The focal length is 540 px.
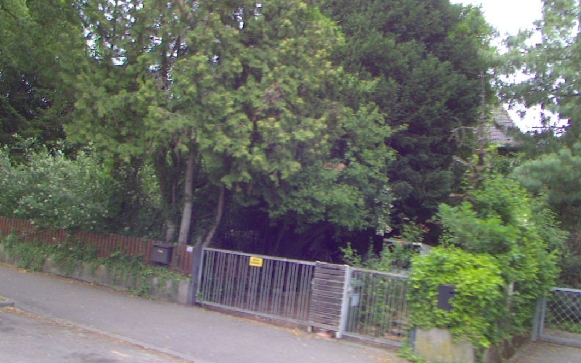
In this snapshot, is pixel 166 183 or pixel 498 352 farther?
pixel 166 183

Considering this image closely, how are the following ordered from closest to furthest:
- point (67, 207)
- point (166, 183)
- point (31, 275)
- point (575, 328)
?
point (166, 183)
point (31, 275)
point (67, 207)
point (575, 328)

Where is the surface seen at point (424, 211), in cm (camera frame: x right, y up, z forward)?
(423, -94, 1715)

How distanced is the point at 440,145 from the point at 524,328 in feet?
21.1

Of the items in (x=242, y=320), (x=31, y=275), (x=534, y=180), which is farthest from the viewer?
(x=534, y=180)

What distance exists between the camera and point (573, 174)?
13.8m

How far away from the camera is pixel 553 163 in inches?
537

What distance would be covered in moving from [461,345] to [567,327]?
825 centimetres

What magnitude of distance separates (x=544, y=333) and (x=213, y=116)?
8.51 meters

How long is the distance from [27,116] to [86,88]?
34.2 feet

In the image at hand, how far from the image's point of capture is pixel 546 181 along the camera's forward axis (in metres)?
15.2

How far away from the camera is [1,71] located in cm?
1657

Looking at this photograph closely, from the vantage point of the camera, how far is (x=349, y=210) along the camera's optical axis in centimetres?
1173

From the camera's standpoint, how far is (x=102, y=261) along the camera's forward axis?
36.7ft

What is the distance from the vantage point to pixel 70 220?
11.6 meters

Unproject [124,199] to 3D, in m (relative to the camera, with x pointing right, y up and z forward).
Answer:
(-3.49, -0.37, 11.30)

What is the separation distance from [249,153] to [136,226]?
13.6 ft

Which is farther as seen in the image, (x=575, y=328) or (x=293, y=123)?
(x=575, y=328)

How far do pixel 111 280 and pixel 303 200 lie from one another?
4421mm

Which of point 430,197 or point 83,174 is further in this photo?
point 430,197

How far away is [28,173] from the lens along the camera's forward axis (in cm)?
1339

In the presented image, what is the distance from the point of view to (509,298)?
8608 mm

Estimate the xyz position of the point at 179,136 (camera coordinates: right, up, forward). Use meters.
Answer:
(-1.82, 0.70, 8.89)
